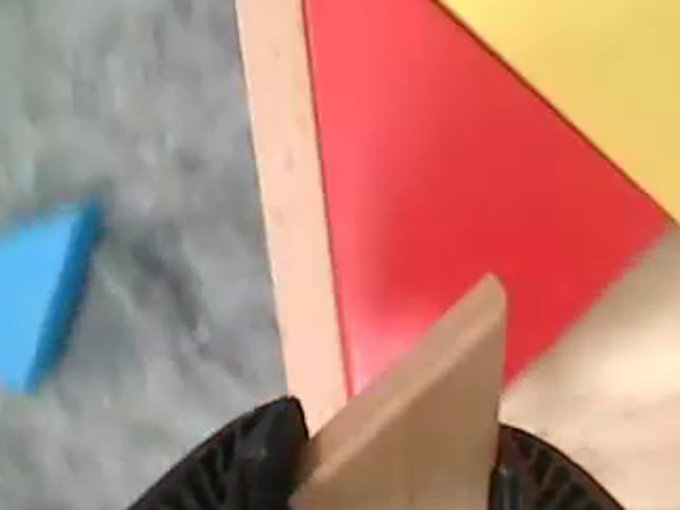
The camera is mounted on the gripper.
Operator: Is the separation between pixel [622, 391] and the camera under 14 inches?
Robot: Yes
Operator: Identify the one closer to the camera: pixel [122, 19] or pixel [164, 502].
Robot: Pixel [164, 502]
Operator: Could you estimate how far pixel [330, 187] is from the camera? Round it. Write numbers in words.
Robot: Six inches
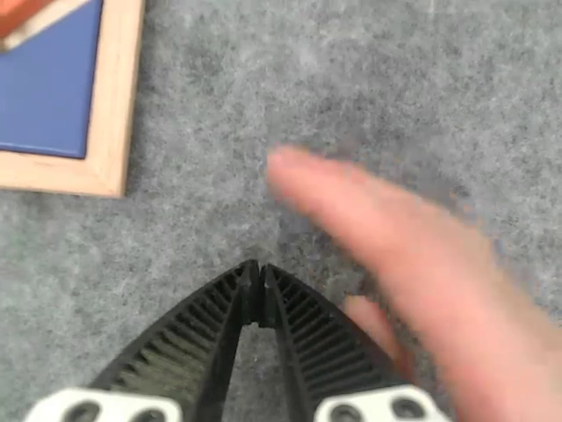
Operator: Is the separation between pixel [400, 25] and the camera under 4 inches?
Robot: No
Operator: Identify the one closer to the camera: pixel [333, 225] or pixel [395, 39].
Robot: Pixel [333, 225]
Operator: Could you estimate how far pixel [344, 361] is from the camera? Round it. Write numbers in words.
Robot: Three inches
